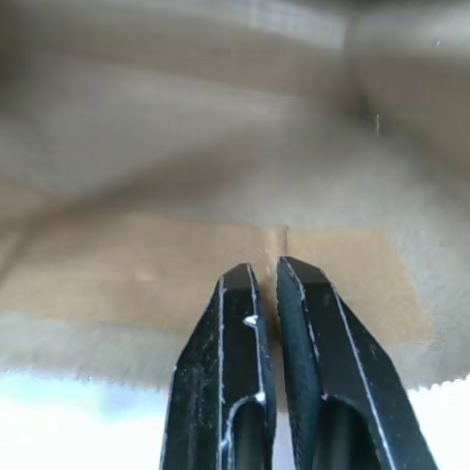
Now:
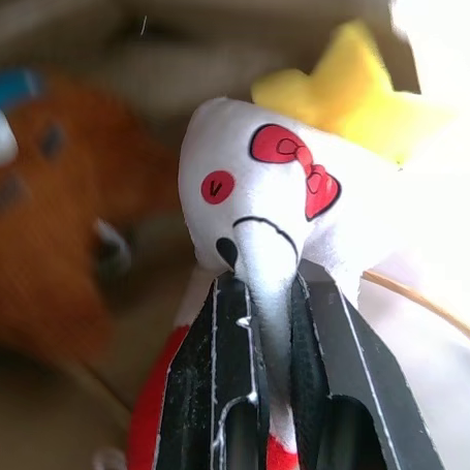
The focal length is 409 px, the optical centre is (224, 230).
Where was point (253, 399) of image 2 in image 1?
on the gripper
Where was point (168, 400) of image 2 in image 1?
on the gripper
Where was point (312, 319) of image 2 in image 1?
on the gripper
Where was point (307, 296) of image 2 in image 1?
on the gripper
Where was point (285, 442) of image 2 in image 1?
out of view
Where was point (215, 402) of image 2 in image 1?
on the gripper
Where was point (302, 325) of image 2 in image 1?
on the gripper
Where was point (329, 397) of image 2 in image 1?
on the gripper
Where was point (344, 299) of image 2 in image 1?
on the gripper
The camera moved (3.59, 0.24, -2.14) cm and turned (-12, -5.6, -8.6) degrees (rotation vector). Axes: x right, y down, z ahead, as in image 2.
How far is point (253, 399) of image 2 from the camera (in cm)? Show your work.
Match in image 1: it moves with the camera, so can't triangulate
Depth: about 6.0 cm
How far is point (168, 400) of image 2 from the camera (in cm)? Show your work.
Match in image 1: it moves with the camera, so can't triangulate
Depth: about 6.4 cm
